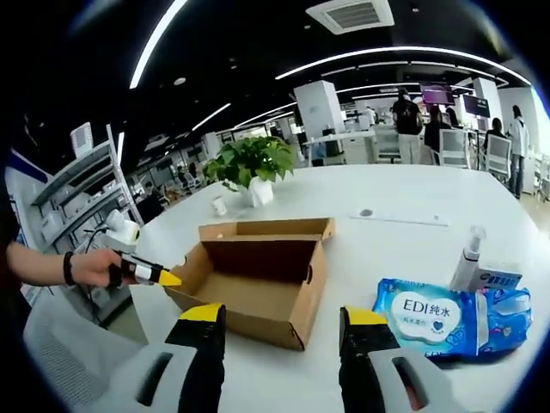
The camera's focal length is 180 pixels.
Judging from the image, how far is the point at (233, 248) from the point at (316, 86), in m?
5.785 m
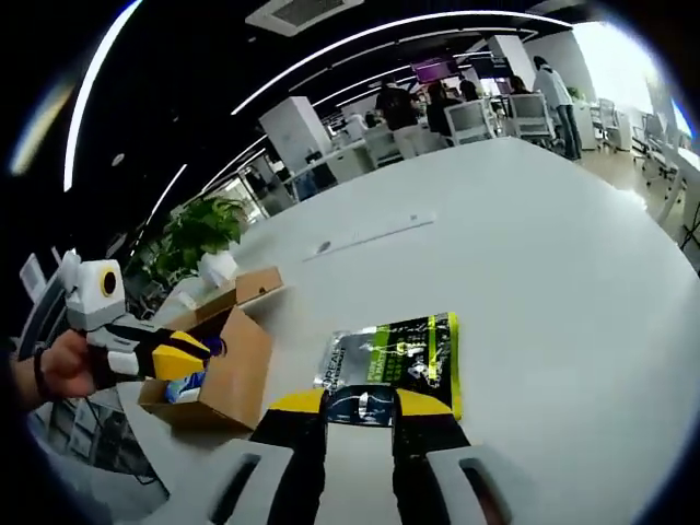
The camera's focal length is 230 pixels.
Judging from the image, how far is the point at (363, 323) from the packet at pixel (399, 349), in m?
0.070 m
